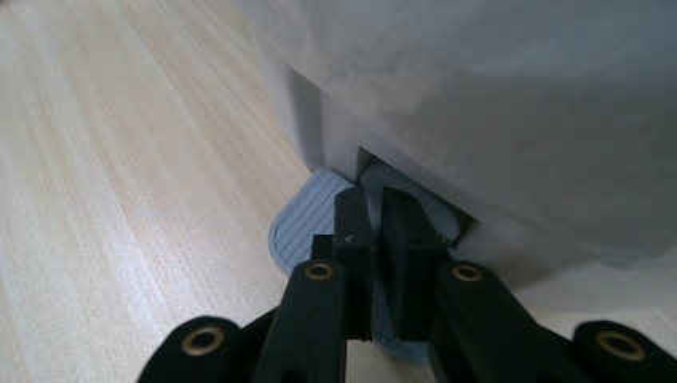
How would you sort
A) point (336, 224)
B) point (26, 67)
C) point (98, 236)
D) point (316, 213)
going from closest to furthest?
point (336, 224) → point (316, 213) → point (98, 236) → point (26, 67)

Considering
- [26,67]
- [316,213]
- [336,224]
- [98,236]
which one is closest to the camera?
[336,224]

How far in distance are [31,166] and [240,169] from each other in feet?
0.264

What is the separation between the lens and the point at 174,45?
0.165 m

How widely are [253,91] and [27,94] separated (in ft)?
0.315

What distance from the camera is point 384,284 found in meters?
0.088

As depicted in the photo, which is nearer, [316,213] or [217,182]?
[316,213]

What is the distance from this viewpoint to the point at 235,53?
16.4cm

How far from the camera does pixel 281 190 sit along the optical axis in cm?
13.3

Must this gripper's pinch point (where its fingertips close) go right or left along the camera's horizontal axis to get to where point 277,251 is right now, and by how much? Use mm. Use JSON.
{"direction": "left", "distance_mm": 26}

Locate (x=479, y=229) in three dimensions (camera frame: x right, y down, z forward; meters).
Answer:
(0.033, 0.009, 0.082)

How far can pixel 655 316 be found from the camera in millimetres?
114

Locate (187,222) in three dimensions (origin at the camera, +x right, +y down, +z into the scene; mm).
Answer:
(-55, 11, 126)

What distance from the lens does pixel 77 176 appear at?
13.2 cm

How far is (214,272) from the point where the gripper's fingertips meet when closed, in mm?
55

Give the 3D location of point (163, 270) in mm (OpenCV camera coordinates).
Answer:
(-59, 27, 118)

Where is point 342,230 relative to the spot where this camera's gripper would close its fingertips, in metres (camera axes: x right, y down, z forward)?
(-0.008, 0.002, -0.036)

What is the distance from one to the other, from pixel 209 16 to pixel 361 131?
0.131 m

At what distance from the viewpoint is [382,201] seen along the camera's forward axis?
0.319ft

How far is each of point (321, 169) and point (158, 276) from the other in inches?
2.62

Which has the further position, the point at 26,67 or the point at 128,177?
the point at 26,67

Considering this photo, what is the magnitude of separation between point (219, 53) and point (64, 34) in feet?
0.250

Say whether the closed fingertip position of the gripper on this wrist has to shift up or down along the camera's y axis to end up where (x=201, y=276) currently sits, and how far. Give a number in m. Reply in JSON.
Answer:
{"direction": "down", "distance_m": 0.023}

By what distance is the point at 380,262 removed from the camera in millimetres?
92

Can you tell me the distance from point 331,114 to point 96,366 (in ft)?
0.338

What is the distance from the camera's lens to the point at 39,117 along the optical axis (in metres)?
0.144

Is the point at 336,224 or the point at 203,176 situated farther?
the point at 203,176
